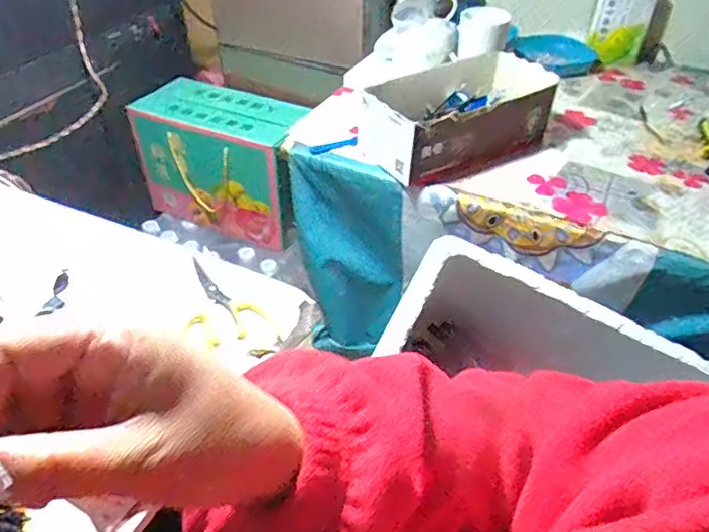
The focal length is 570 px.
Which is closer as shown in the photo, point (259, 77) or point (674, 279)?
point (674, 279)

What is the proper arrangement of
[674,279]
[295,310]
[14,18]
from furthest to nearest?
1. [14,18]
2. [674,279]
3. [295,310]

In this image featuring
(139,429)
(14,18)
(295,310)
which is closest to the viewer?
(139,429)

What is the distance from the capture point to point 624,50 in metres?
0.987

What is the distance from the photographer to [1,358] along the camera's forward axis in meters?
0.190

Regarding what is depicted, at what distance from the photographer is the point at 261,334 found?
581mm

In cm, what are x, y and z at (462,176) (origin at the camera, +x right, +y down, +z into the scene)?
(15.0, -12.4, 79.0)

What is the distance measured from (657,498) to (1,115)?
97.9 centimetres

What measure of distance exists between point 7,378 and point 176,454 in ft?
0.203

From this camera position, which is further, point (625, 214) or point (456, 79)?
point (456, 79)

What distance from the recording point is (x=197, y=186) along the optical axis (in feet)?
3.609

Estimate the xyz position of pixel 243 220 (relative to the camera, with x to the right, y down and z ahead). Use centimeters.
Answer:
(-21.5, -8.9, 110.1)

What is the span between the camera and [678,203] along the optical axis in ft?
2.445

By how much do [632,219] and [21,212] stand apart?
78.5cm

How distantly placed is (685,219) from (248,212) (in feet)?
2.362

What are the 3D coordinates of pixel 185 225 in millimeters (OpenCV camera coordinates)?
(-349, -84, 1179)

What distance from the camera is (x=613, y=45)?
0.989 meters

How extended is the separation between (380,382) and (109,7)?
961 mm

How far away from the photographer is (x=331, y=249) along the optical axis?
906mm

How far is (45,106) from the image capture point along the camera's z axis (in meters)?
0.911

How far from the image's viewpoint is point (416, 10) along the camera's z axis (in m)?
0.925

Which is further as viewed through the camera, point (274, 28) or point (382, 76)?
point (274, 28)

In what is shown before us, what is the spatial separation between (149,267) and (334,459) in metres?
0.479
